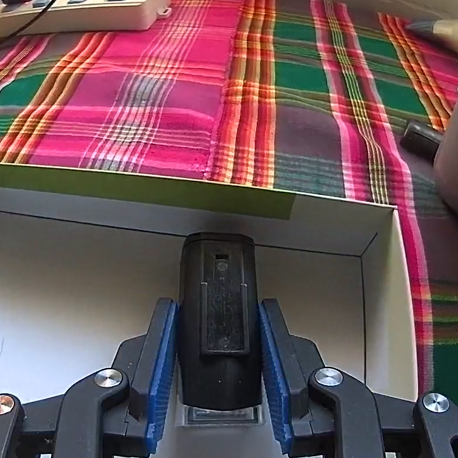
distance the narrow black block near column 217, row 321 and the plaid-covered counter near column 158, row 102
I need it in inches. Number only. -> 5.7
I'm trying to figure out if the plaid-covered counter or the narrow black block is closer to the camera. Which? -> narrow black block
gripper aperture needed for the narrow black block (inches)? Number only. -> 1.0
